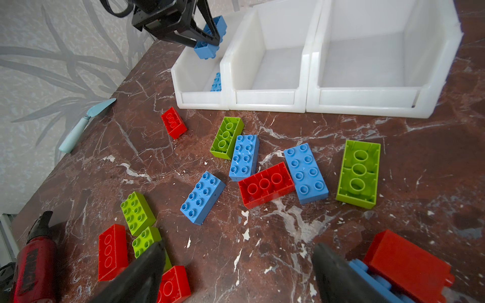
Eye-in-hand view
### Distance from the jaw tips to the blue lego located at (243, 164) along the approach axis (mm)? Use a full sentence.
The axial distance from the jaws to the blue lego located at (243, 164) is 145 mm.

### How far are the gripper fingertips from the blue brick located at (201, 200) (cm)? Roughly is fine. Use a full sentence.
The gap from the gripper tips to the blue brick located at (201, 200) is around 15 cm.

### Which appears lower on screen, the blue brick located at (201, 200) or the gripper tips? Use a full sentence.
In the frame, the gripper tips appear lower than the blue brick located at (201, 200).

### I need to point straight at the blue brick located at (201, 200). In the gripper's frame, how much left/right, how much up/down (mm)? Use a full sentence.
The alignment correction needed for the blue brick located at (201, 200) in the end effector's frame is 45 mm left and 71 mm down.

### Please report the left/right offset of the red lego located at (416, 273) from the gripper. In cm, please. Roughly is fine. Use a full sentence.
Laterally, the red lego located at (416, 273) lies away from the gripper tips by 14 cm right.

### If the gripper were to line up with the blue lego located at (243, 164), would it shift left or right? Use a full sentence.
To reach the blue lego located at (243, 164), the hand has to go right.

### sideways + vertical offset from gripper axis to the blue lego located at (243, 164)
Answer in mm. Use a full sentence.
In the gripper's frame, pointing the fingers straight at the blue lego located at (243, 164) calls for a shift of 13 mm right and 35 mm down.

